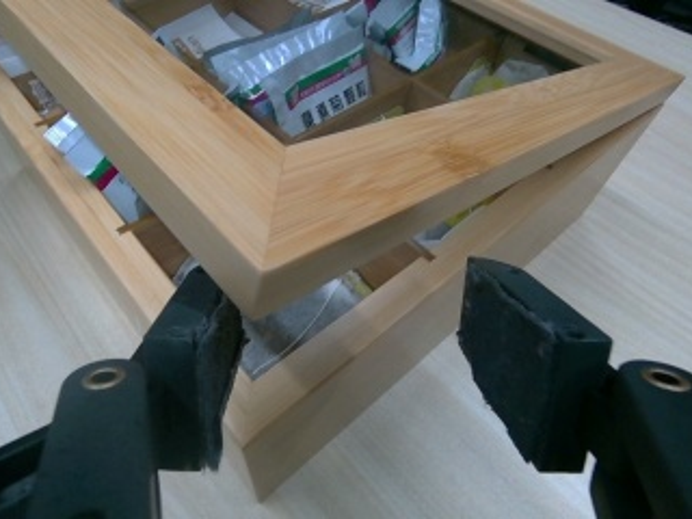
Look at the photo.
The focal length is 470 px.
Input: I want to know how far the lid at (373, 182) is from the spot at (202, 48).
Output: About 211 mm.
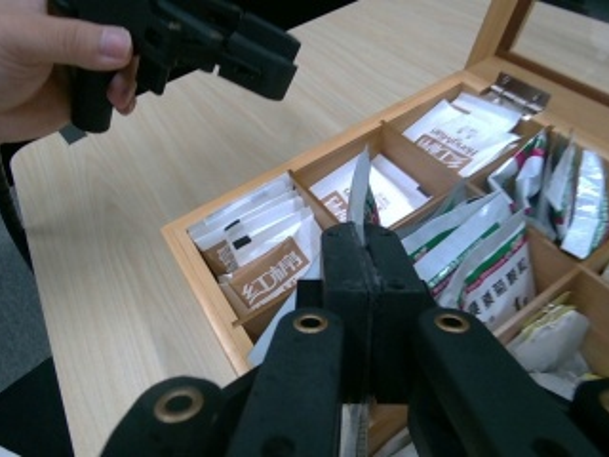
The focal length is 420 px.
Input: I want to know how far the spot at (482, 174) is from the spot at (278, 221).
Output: About 115 mm.
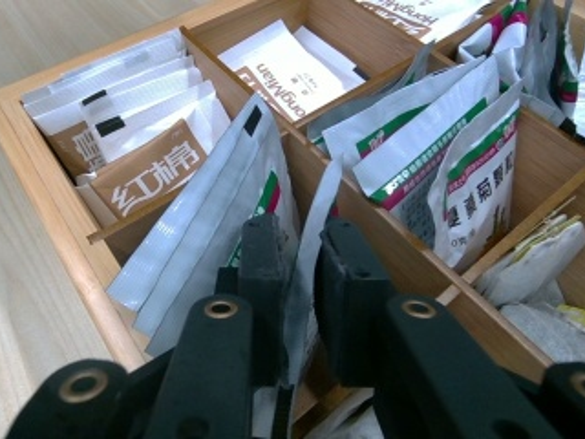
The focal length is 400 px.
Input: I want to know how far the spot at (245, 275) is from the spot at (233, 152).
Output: About 46 mm.
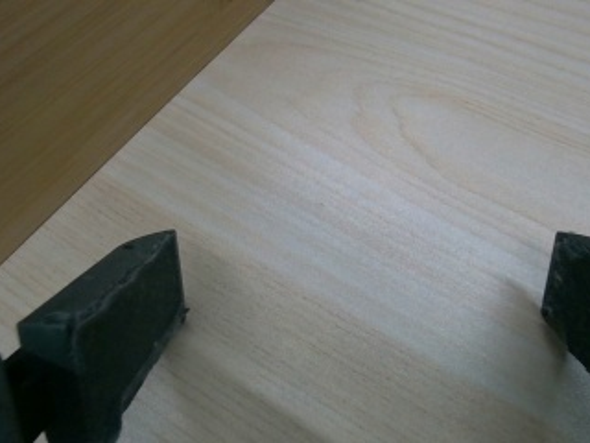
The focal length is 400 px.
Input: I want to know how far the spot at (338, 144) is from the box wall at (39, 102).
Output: About 77 mm.
